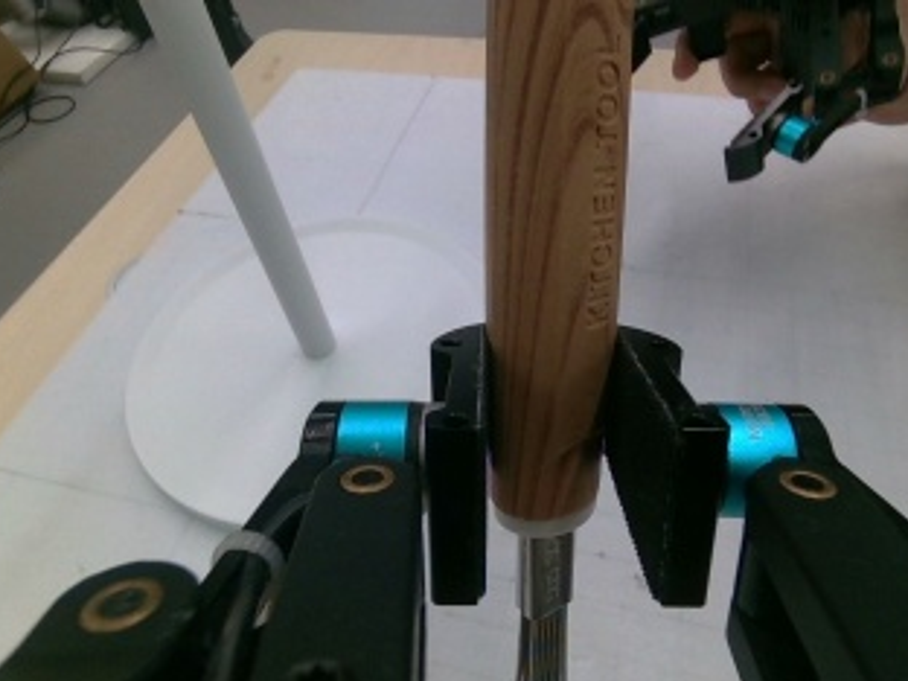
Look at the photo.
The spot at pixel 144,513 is 0in above the table.
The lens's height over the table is 11in.
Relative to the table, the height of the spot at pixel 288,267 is 3in.
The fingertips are 7in off the table.
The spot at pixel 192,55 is 7in above the table.
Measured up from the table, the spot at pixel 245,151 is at 5in.
